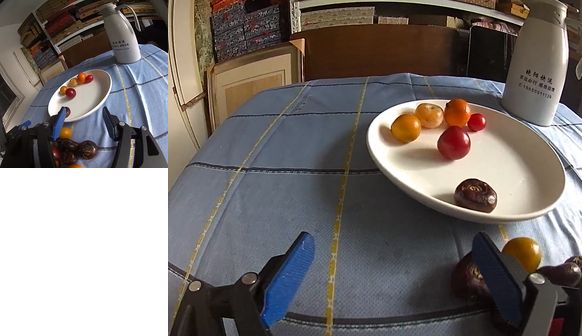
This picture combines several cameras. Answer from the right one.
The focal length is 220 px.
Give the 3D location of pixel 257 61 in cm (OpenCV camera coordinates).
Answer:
(-64.4, -57.8, 93.1)

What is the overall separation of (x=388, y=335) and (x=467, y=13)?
1.406 m

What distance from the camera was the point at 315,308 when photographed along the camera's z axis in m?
0.131

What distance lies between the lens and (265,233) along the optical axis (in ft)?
0.598

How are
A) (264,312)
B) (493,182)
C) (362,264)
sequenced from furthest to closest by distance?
(493,182)
(362,264)
(264,312)

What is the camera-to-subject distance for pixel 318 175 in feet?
0.808

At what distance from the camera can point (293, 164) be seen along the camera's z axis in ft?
0.865

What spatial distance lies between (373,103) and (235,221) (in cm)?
32.0

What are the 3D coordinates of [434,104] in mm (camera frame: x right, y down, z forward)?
(96, -105, 330)

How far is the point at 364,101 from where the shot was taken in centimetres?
42.0

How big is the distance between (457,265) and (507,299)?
8.3 cm

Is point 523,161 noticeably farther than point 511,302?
Yes

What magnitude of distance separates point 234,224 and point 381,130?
0.208 meters

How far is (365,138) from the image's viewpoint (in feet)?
1.005

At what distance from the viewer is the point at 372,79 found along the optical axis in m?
0.526

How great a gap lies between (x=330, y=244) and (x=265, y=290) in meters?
0.114

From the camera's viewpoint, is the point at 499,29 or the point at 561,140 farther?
the point at 499,29

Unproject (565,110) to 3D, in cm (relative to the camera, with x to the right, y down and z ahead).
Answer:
(54.5, -17.9, 42.3)

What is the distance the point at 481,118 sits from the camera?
0.974 ft

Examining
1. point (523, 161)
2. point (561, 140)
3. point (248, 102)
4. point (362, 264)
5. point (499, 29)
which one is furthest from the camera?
point (499, 29)

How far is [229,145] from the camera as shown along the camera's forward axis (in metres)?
0.303

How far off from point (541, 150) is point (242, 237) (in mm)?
386

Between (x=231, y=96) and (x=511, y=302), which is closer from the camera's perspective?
(x=511, y=302)
